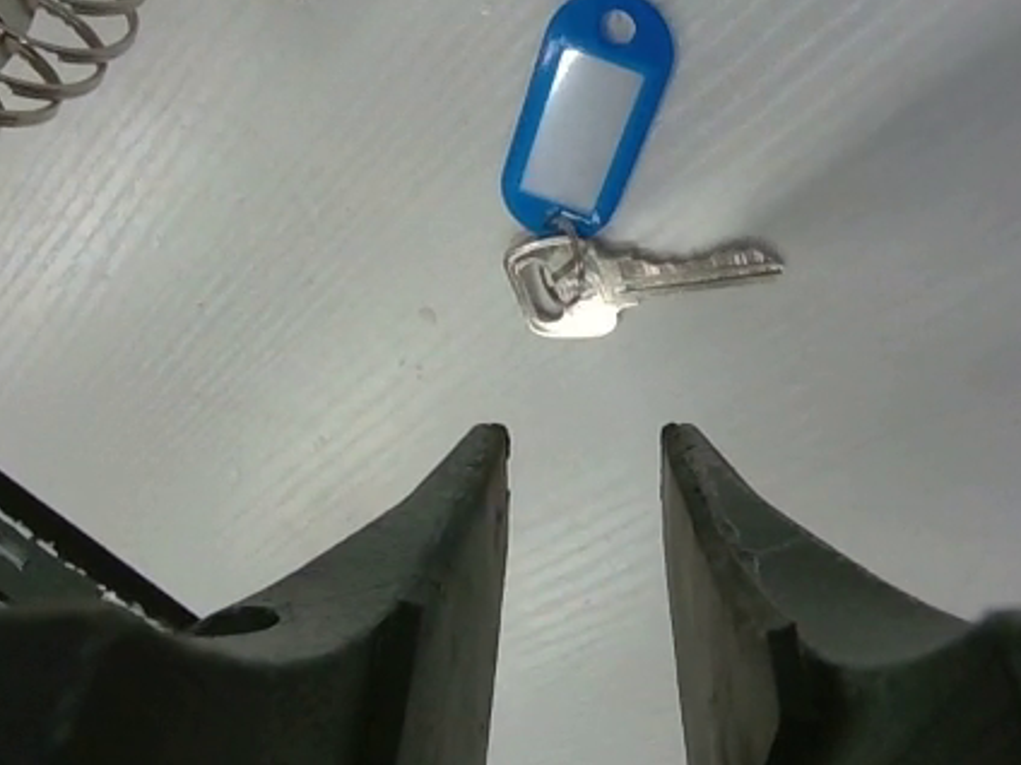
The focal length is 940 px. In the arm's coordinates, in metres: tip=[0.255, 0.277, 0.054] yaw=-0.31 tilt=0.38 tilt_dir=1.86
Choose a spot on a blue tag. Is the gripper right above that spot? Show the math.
Blue tag: pixel (605, 56)
Going straight down, the gripper lands at: (632, 308)
Offset right in the image ~ -0.005 m
Offset up in the image ~ 0.050 m
Image right, in the arm's axes = (cos(yaw), sin(yaw)) = (cos(-0.31), sin(-0.31)) = (0.952, -0.305)
Image up, in the arm's axes = (-sin(yaw), cos(yaw)) = (0.305, 0.952)
Move = offset right * image right + offset up * image up = -0.005 * (0.952, -0.305) + 0.050 * (0.305, 0.952) = (0.010, 0.049) m
Target = tip + move = (0.255, 0.277) + (0.010, 0.049) = (0.265, 0.326) m
Length of the move = sqrt(0.010**2 + 0.049**2) = 0.050 m
Lined up (within 0.02 m)? 0.050 >= 0.02, so no
